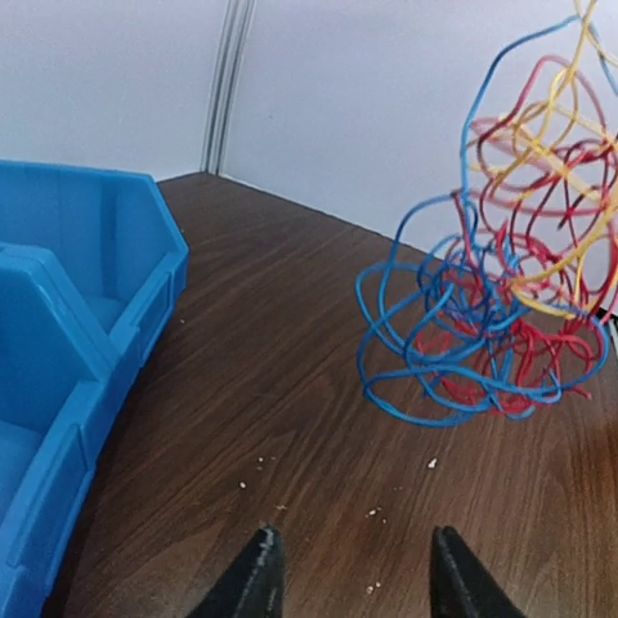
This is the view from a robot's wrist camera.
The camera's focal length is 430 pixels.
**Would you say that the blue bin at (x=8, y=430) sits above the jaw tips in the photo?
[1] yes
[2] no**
1

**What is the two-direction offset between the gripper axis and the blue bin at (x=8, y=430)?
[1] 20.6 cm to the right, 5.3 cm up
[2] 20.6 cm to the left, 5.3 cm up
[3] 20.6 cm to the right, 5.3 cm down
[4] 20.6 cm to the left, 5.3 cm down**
4

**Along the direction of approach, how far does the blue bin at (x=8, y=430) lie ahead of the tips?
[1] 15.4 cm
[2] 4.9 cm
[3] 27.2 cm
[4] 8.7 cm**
4

